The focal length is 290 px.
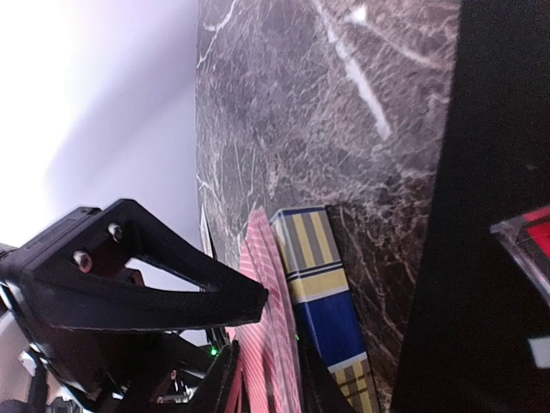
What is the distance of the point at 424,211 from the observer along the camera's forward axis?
0.068 m

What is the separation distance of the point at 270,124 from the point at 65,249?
11.6 cm

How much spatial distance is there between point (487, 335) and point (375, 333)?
0.148ft

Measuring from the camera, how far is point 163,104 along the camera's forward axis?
410 mm

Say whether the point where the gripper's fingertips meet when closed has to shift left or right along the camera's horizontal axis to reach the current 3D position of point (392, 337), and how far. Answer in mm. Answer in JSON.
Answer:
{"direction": "right", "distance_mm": 39}

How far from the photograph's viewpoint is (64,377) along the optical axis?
91 millimetres

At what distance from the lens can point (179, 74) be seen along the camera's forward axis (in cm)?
39.7

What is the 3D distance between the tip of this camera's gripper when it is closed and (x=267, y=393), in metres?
0.016

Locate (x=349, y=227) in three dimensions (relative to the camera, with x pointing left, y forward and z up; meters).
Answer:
(-0.029, 0.100, -0.007)

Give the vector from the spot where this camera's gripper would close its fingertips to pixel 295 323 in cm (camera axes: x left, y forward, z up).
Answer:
(-1.0, 0.6, 1.1)

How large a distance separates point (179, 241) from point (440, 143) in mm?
98

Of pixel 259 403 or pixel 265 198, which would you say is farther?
pixel 265 198

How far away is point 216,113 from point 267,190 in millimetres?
142

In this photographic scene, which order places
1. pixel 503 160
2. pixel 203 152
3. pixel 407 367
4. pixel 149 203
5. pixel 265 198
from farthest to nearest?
pixel 149 203 → pixel 203 152 → pixel 265 198 → pixel 407 367 → pixel 503 160

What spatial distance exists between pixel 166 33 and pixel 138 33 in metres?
0.041

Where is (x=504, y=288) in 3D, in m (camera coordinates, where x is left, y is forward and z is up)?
(-0.048, 0.045, -0.016)

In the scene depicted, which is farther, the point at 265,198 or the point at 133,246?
the point at 265,198

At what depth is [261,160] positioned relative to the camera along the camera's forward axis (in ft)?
0.566

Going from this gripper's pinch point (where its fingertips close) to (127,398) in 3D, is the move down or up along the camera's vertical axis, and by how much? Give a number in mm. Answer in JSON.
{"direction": "down", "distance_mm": 42}

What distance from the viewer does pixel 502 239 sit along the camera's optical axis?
1.76 inches

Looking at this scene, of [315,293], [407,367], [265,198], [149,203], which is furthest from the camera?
[149,203]

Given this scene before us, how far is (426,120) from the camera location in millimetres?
63

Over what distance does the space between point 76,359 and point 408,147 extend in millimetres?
140

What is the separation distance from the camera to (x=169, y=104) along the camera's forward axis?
1.358ft

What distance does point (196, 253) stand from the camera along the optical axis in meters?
0.112

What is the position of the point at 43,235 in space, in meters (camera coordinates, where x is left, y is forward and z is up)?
(0.095, 0.100, -0.012)

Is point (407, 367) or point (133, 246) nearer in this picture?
point (407, 367)
